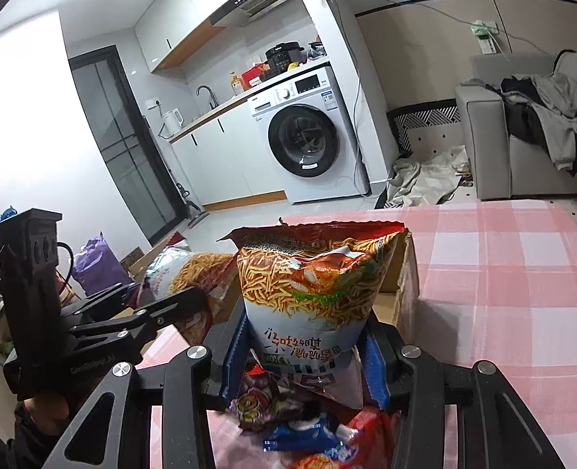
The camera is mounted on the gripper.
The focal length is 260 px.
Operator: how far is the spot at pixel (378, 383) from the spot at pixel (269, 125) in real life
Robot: about 6.7 ft
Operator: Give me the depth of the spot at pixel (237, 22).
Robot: about 6.2 ft
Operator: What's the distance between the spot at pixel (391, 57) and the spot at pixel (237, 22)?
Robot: about 4.8 ft
